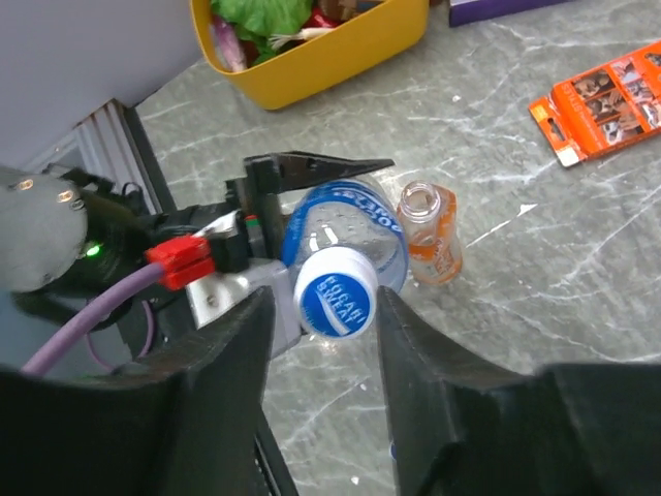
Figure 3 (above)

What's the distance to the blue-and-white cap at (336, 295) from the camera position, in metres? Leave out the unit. 0.139
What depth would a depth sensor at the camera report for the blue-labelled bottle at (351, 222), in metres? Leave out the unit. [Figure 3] 0.180
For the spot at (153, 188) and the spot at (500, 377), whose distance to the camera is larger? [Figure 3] spot at (153, 188)
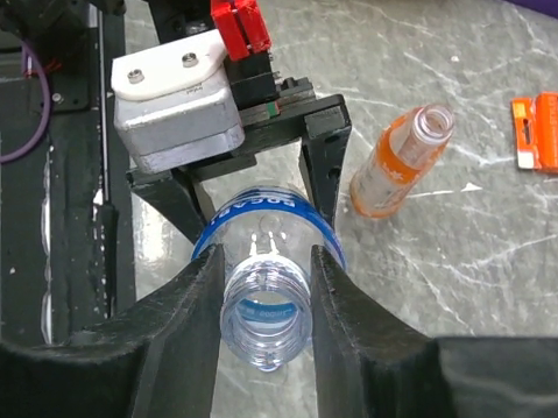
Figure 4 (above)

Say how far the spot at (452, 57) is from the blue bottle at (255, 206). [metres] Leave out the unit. 0.534
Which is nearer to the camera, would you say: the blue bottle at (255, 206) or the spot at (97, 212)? blue bottle at (255, 206)
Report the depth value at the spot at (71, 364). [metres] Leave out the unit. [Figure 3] 0.620
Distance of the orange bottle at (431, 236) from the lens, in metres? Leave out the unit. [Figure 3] 0.334
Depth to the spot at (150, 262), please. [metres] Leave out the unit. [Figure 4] 0.536
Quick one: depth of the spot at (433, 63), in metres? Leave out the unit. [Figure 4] 0.601
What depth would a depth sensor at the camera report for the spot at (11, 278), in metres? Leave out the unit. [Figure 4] 0.523
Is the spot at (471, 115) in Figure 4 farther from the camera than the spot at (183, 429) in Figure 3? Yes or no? Yes
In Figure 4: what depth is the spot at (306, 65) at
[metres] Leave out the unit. 0.594
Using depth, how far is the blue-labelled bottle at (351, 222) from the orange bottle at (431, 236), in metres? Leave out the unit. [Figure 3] 0.170
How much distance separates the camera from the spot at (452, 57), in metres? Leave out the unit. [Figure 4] 0.603
